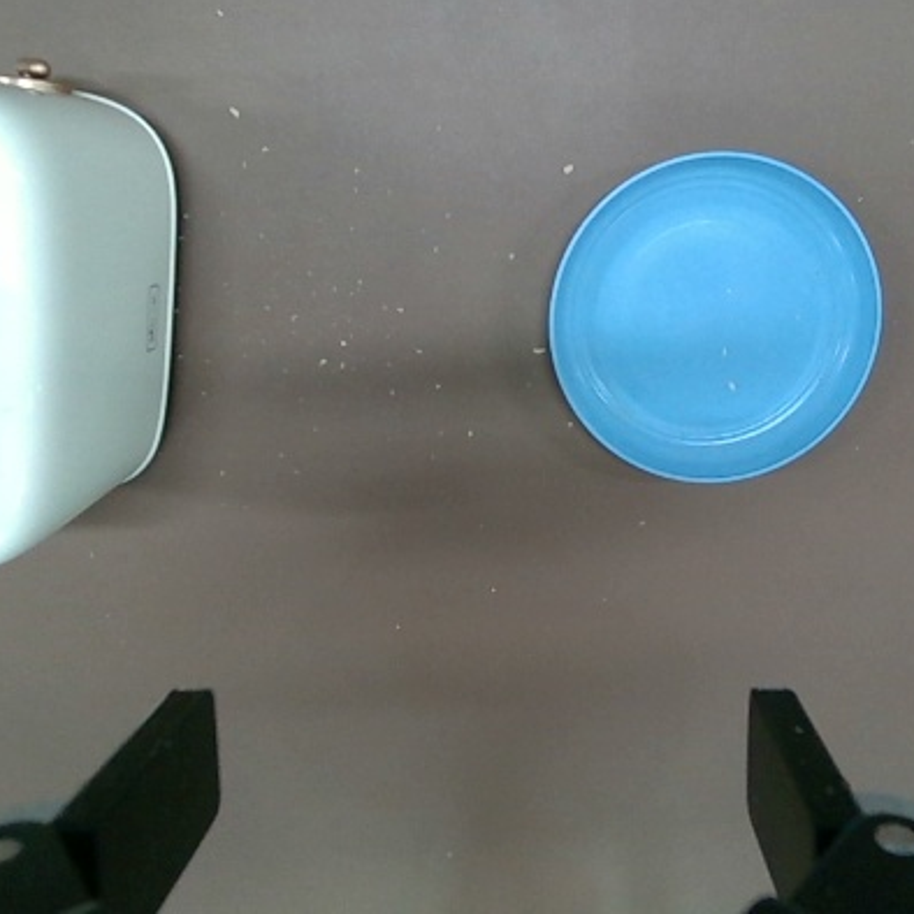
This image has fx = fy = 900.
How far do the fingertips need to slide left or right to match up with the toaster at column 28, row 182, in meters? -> 0.208 m to the left
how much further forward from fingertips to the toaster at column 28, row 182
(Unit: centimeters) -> About 22.4 cm
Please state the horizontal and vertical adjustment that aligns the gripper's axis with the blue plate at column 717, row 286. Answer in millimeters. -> 116 mm to the right and 77 mm up
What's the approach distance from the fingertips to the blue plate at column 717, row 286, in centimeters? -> About 39.4 cm
